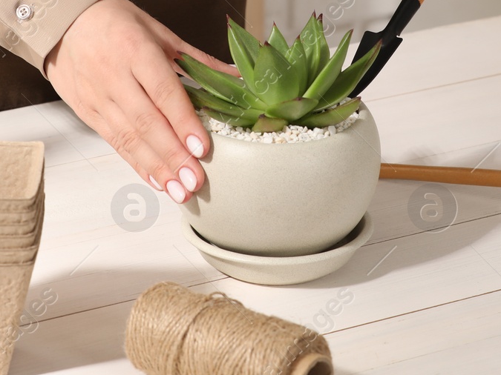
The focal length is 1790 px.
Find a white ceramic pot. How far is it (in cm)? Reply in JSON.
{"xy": [286, 190], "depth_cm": 112.1}
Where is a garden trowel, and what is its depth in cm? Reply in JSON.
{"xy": [401, 17], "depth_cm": 123.5}
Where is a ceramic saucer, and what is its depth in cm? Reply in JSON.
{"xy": [281, 264], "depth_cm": 114.6}
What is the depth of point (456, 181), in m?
1.29
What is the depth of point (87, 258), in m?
1.20
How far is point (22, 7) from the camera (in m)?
1.19
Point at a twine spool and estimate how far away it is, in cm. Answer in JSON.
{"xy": [228, 354], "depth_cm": 103.4}
